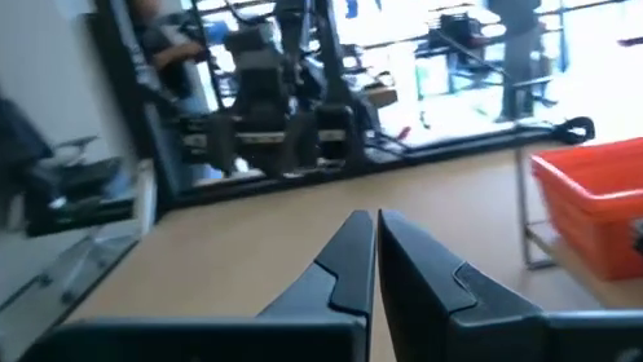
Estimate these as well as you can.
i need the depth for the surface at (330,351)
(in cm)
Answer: Around 3.5 cm.
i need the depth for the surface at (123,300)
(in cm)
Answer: Around 51.8 cm.
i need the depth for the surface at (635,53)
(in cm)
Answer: Around 339.2 cm.
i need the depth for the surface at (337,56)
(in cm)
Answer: Around 67.2 cm.
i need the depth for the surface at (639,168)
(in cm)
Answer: Around 36.5 cm.
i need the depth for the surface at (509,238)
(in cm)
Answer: Around 46.8 cm.
